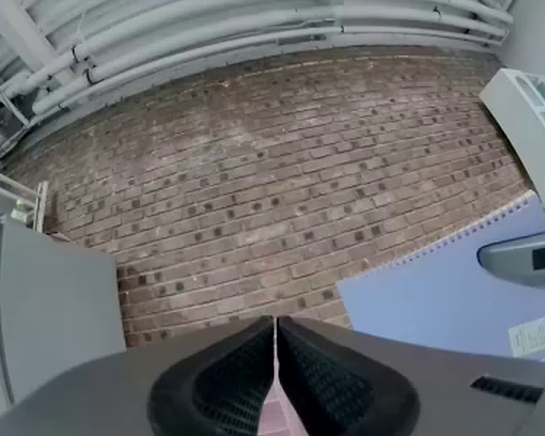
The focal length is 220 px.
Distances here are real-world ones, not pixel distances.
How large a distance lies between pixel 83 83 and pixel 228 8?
0.948 m

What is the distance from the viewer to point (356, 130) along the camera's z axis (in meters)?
1.027

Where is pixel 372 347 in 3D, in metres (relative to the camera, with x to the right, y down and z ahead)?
(0.038, 0.050, 0.074)

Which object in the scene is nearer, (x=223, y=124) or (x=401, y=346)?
(x=401, y=346)

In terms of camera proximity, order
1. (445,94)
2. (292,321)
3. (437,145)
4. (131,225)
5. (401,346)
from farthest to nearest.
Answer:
(445,94) > (437,145) > (131,225) > (292,321) > (401,346)

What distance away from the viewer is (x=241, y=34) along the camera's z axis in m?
1.030

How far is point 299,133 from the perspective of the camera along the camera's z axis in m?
1.028

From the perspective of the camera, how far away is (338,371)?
6.5cm

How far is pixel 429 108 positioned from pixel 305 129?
0.821m

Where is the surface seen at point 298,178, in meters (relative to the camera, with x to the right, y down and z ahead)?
(0.112, -0.173, 0.952)

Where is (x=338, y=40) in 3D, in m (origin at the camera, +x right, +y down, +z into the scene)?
(0.482, -1.291, 1.284)

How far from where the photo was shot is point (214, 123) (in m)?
1.067

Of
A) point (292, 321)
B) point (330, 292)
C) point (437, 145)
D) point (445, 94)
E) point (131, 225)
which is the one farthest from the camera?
point (445, 94)

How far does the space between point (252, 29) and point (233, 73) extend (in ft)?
0.941

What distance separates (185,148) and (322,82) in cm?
86.6

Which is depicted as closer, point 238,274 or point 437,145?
point 238,274

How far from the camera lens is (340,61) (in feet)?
3.965

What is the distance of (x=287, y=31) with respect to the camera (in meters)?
1.068

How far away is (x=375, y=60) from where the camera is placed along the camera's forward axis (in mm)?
1219

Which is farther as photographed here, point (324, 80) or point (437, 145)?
point (324, 80)

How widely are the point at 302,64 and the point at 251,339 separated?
1521 mm

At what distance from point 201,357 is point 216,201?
89.5 centimetres

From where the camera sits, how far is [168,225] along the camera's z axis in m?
0.904
